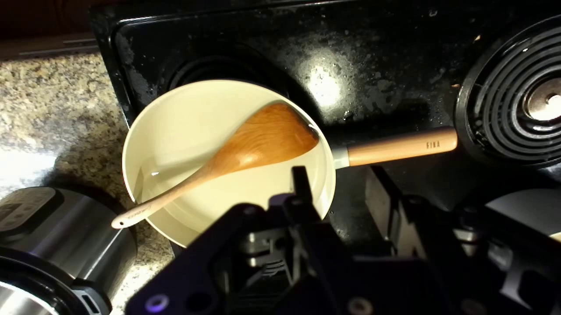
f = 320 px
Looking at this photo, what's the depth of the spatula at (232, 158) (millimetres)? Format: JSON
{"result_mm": 447}
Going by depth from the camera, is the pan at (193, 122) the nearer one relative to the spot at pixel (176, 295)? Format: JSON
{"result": false}
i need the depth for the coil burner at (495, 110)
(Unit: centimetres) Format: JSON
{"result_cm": 44}
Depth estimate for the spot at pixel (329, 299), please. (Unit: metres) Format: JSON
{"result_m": 0.07}
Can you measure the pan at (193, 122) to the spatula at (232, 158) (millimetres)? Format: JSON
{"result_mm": 73}
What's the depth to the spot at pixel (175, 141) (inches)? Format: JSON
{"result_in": 18}
